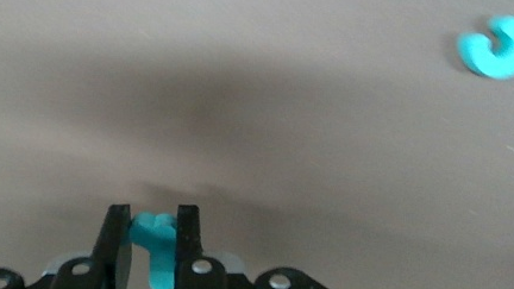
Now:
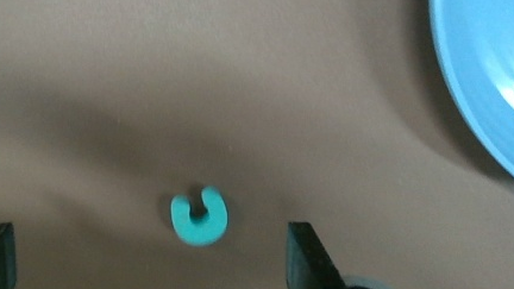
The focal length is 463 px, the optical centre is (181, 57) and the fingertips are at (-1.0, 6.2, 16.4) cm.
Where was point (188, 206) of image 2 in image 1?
[485, 40]
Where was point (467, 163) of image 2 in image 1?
out of view
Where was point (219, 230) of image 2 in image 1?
out of view
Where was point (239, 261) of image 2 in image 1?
out of view
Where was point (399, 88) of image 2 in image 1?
out of view
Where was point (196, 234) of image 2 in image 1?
[503, 66]
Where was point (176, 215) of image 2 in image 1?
[472, 52]
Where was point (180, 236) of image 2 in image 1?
[484, 71]
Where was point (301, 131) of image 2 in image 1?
out of view
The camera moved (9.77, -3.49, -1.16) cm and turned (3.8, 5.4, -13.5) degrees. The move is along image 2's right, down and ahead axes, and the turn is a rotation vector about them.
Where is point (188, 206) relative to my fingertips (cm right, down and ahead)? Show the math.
In image 1: (485, 40)
Lens distortion: small
Corrected for the turn = (485, 40) rotated by (-3.8, -5.4, 13.5) degrees = (420, 134)
Disparity in x = 420 - 188 = 232 px
Pixels from centre = 420 - 181 = 239 px
Depth = (focal length * move right - pixels from centre * move ahead) / disparity = (463 * 9.77 - 239 * (-1.16)) / 232 = (4523.51 - (-277.24)) / 232 = 4800.75 / 232 = 20.7 cm
Right of the camera = (x - centre x) * depth / focal length = (188 - 181) * 20.7 / 463 = 0.3 cm
Down from the camera = (y - centre y) * depth / focal length = (206 - 57) * 20.7 / 463 = 6.7 cm
From the fingertips = (right, down, depth) - fingertips = (0.3, 6.7, 20.7) - (-1.0, 6.2, 16.4) = (1.3, 0.5, 4.3) cm
Between the fingers? no
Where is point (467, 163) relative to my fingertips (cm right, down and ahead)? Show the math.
In image 1: out of view, so can't triangulate
Estimated depth: about 21.6 cm
Right of the camera: about 13.5 cm
Down from the camera: about 5.0 cm
From the fingertips = (right, down, depth) - fingertips = (13.5, 5.0, 21.6) - (-1.0, 6.2, 16.4) = (14.5, -1.2, 5.2) cm
Between the fingers? no
